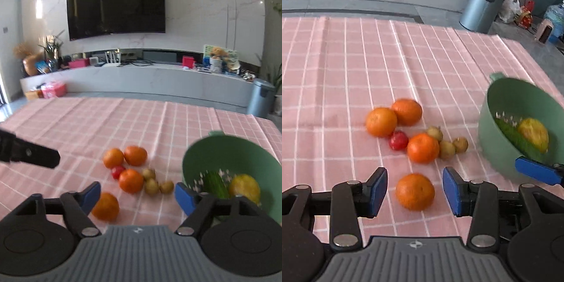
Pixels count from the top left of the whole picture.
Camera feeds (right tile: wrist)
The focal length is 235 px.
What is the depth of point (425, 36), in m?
0.56
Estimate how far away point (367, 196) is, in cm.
9.9
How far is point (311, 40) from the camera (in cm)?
44.1
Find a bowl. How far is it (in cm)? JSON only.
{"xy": [531, 111], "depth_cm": 41.1}
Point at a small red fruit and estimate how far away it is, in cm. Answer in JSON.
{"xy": [399, 141], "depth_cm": 31.2}
